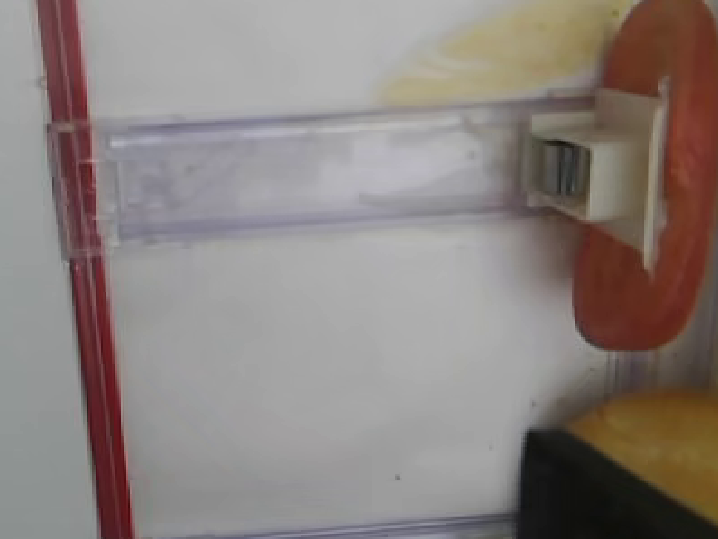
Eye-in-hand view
**Question:** is the gripper right of the tomato slice at pixel column 630, row 309
Reply YES or NO.
**Answer:** NO

**Question:** How far forward along the approach axis does the tomato slice at pixel column 630, row 309 sit relative to the gripper's fingertips? [cm] Roughly is fine.
**Answer:** 10 cm

